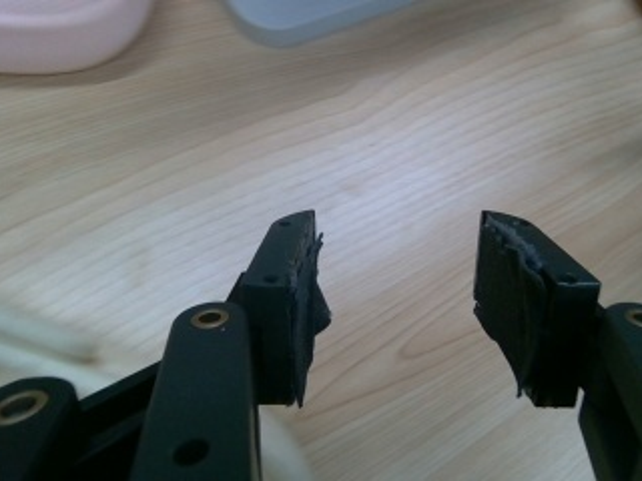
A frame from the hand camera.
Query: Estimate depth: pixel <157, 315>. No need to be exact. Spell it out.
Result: eighteen centimetres
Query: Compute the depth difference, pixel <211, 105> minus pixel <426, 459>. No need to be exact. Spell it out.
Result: four centimetres
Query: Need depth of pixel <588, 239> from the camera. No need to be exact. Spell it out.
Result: twenty-two centimetres
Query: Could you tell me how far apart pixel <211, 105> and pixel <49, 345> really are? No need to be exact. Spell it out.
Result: twelve centimetres
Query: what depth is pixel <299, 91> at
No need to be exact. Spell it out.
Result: twenty-two centimetres
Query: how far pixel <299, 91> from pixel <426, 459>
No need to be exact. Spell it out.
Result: eighteen centimetres
